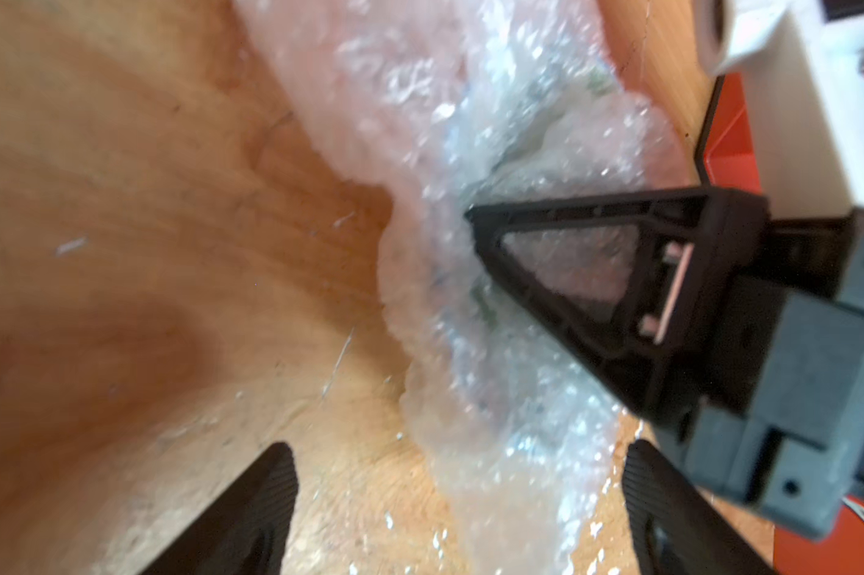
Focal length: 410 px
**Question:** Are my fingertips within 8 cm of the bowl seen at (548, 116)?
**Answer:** No

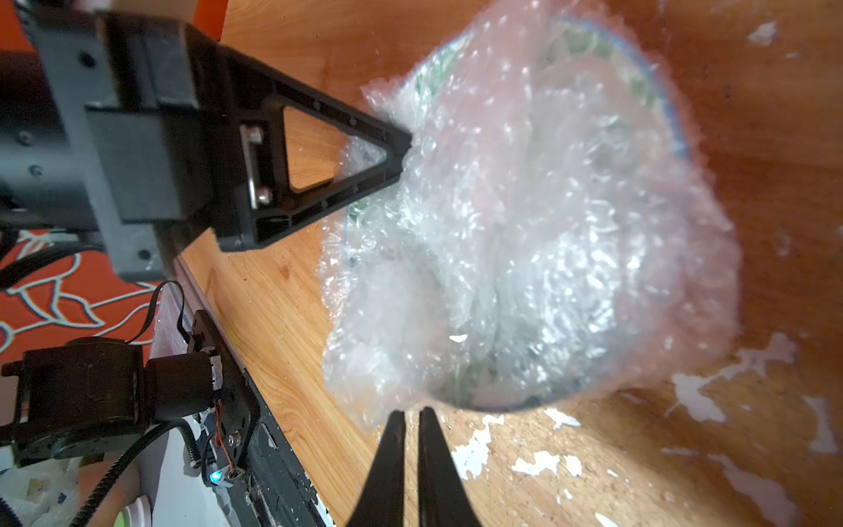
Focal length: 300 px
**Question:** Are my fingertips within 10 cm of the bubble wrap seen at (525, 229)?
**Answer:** Yes

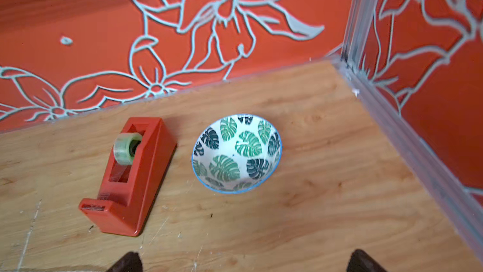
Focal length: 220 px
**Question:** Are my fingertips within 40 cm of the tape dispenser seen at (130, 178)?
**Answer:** Yes

